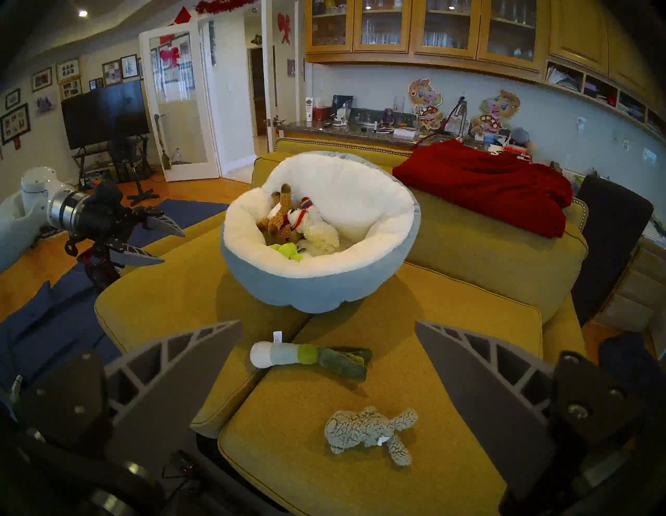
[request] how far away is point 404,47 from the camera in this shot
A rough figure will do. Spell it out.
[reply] Five feet
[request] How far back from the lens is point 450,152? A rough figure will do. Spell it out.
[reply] Three feet
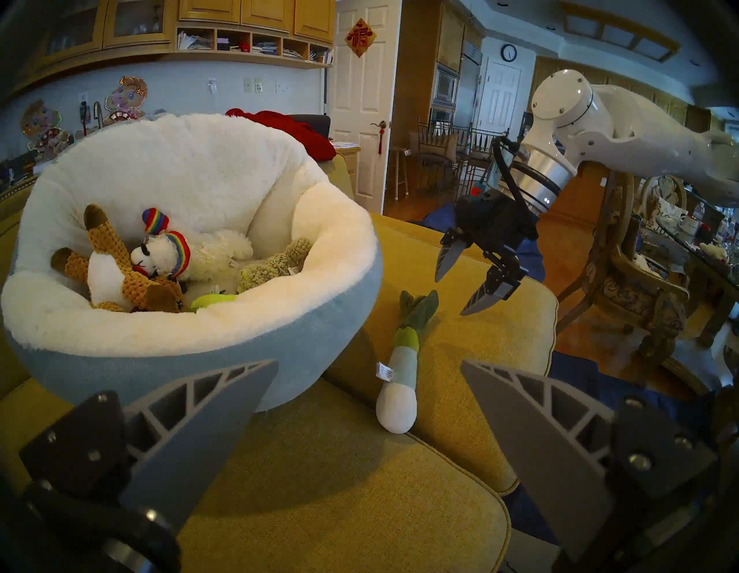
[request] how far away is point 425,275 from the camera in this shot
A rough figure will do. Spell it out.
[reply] Two feet
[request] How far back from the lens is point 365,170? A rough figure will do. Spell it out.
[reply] Nine feet
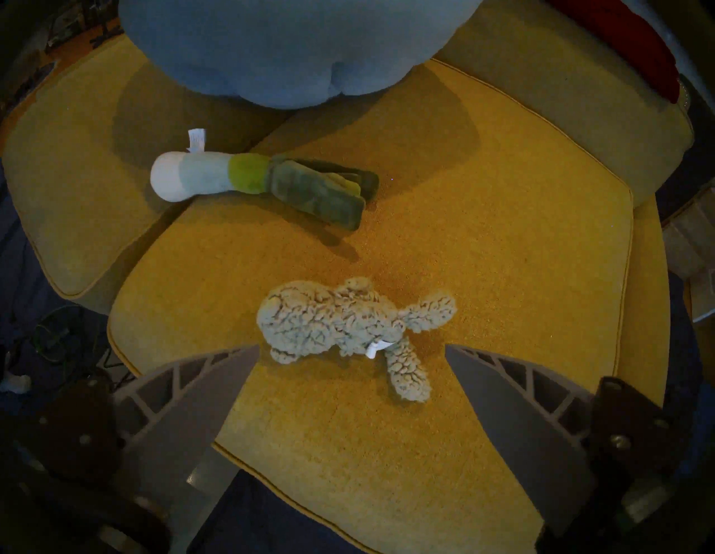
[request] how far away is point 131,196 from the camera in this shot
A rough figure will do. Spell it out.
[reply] One foot
